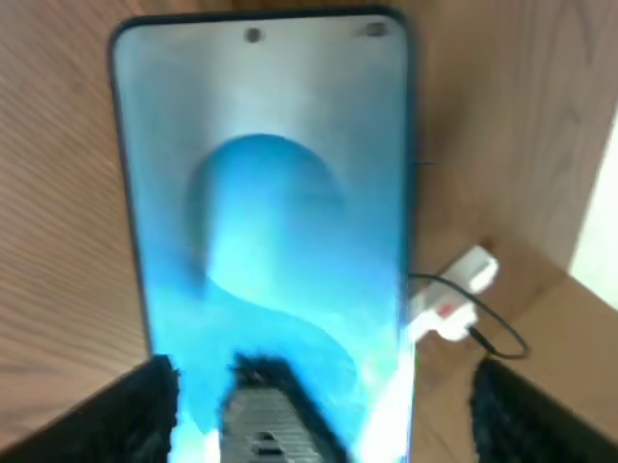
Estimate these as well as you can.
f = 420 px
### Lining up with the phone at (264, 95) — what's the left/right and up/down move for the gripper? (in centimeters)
1.4cm to the left and 5.8cm up.

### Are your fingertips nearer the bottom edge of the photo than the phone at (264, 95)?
Yes.

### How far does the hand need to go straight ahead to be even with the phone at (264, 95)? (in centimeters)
Approximately 3.2cm.

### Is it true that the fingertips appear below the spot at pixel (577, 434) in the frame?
No.

